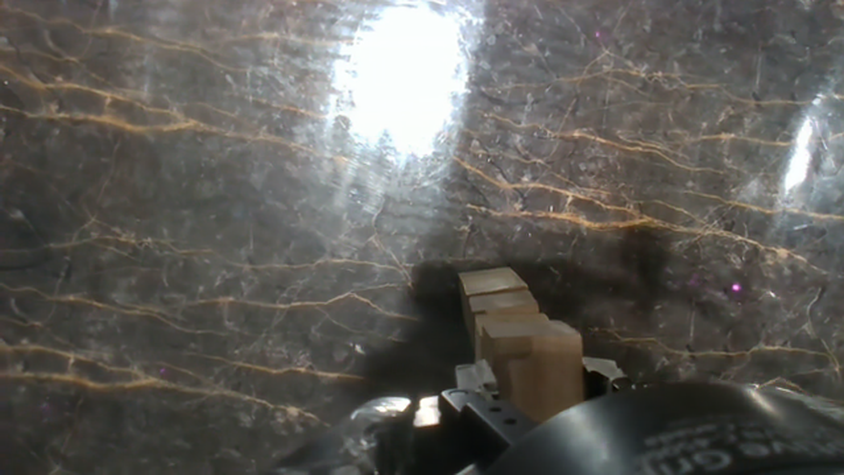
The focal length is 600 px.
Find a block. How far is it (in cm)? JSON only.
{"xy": [532, 351], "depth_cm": 19.3}
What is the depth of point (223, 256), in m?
0.334
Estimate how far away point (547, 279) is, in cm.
34.1
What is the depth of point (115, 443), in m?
0.344
